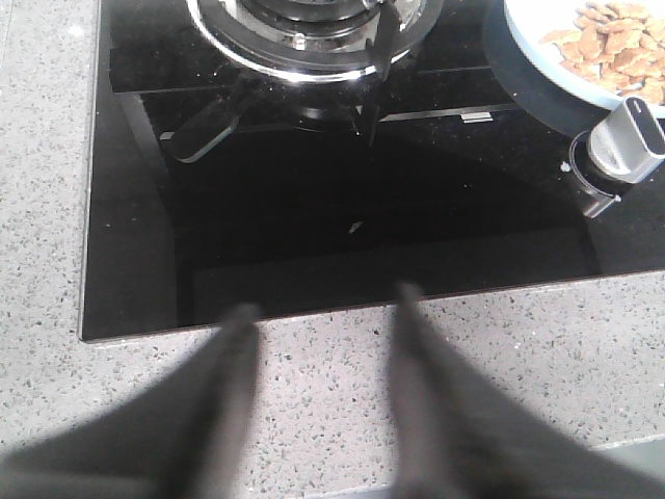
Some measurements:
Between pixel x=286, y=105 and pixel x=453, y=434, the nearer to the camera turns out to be pixel x=453, y=434.
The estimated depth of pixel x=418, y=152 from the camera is 32.0 cm.
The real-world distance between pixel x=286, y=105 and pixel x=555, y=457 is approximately 28.9 cm.
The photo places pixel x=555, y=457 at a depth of 7.0 cm.
